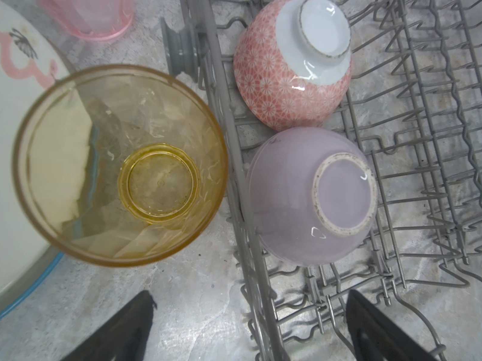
Operator: so is the dish rack at column 439, row 113 within 500mm of the fingertips in a straight line or what?
Robot: Yes
Operator: Answer right or left: where is the small pink flower-patterned bowl at column 293, row 49 relative to the dish rack at column 439, row 113 in the photo?
Robot: Left
Operator: Would you say the gripper sits to the left of the small lilac ceramic bowl at column 311, row 177?
Robot: Yes
Operator: To reach the small pink flower-patterned bowl at column 293, row 49, which is stationary, would the dish rack at column 439, row 113 move closer to the camera or farther from the camera?
Robot: Closer
Operator: To reach the small lilac ceramic bowl at column 311, row 177, which vertical direction in the picture must the dish rack at column 439, row 113 travel?
Robot: Down
